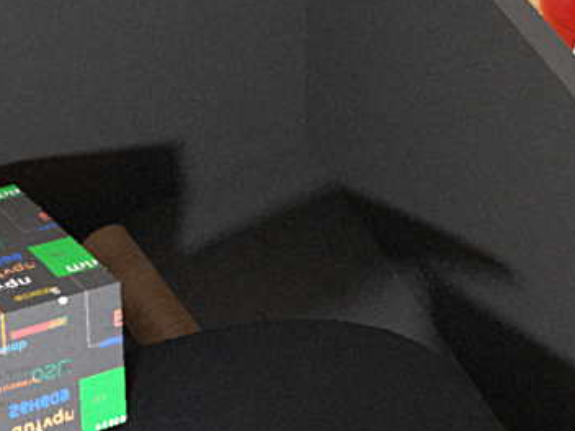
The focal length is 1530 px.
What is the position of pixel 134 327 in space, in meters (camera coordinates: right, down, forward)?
(-0.065, 0.048, 0.658)

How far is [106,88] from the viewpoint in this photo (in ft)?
2.096

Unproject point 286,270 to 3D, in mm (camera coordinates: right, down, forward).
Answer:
(0, 25, 697)

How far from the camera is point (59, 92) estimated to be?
626 mm

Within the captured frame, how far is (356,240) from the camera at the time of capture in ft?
2.315

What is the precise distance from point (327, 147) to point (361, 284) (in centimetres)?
6.8

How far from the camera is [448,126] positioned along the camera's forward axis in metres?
0.574

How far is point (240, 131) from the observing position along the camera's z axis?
70.8 centimetres

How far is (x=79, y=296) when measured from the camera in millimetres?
541

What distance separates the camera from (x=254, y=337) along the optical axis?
57.9 cm

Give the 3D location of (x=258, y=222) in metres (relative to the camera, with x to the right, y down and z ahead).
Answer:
(-0.013, 0.003, 0.712)

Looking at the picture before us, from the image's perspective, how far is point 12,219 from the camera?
0.592 meters

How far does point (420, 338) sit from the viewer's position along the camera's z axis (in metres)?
0.676
